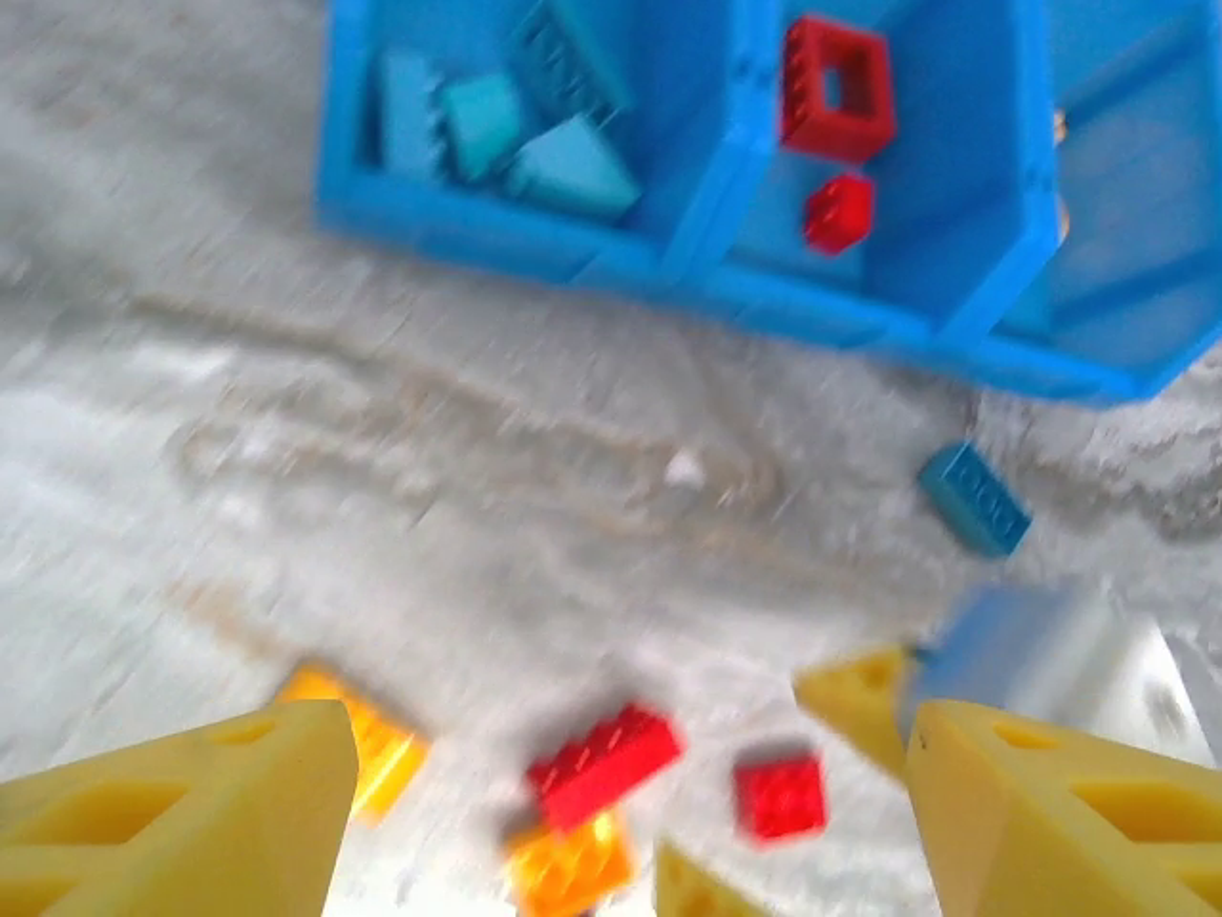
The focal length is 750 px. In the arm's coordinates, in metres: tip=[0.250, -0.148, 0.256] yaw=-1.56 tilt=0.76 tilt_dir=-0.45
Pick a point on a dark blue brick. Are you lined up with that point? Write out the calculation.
Dark blue brick: at (974, 497)
Where the gripper would land if lowered vertically: (405, 662)
Offset right in the image ≈ 0.301 m
Offset up in the image ≈ 0.085 m
Image right, in the arm's axes = (cos(yaw), sin(yaw)) = (cos(-1.56), sin(-1.56)) = (0.011, -1.000)
Image up, in the arm's axes = (-sin(yaw), cos(yaw)) = (1.000, 0.011)
Move = offset right × image right + offset up × image up = 0.301 × (0.011, -1.000) + 0.085 × (1.000, 0.011) = (0.088, -0.300) m
Target = tip + move = (0.250, -0.148) + (0.088, -0.300) = (0.338, -0.448) m
Distance to move = √(0.088² + (-0.300)²) = 0.313 m
Lined up (within 0.02 m)? 0.313 ≥ 0.02, so no
